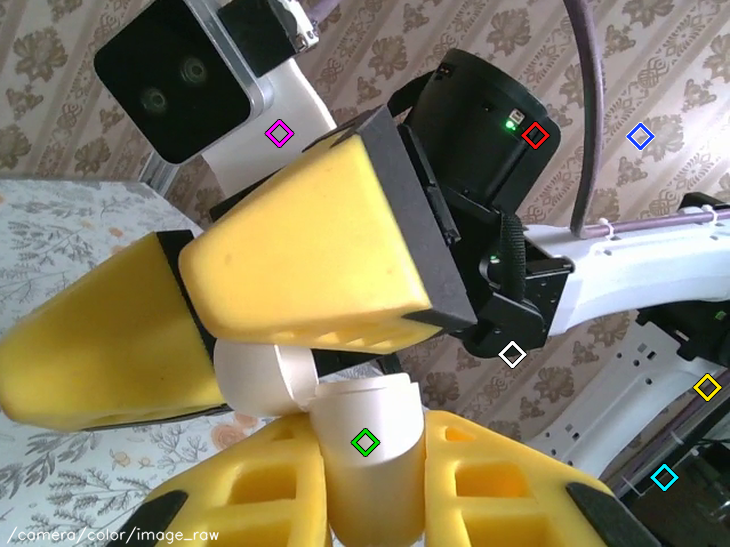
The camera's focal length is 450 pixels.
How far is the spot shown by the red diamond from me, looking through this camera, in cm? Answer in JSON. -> {"estimate_cm": 20.6}
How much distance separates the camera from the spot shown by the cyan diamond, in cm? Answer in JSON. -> {"estimate_cm": 70.9}
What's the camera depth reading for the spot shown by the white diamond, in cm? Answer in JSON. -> {"estimate_cm": 25.1}
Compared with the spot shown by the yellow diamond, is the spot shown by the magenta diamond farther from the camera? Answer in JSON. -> {"estimate": false}
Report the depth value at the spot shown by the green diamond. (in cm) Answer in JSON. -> {"estimate_cm": 7.1}
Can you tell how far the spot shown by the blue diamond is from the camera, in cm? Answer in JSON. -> {"estimate_cm": 67.1}
